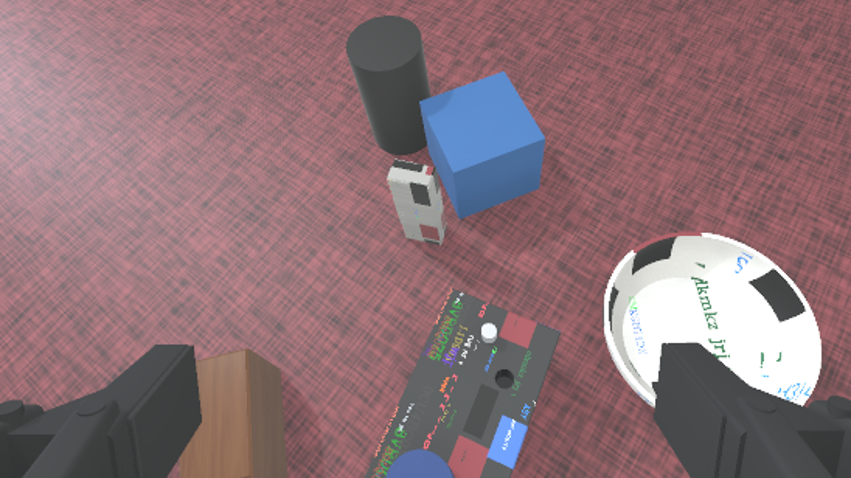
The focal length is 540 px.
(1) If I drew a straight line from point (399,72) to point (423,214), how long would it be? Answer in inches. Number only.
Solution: 3
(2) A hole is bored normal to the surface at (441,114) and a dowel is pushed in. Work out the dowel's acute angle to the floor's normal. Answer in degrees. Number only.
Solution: 0
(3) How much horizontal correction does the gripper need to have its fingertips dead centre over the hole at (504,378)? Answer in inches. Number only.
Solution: 1
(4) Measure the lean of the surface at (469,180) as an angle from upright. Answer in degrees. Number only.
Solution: 0
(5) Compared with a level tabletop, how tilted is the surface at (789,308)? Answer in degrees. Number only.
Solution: 76
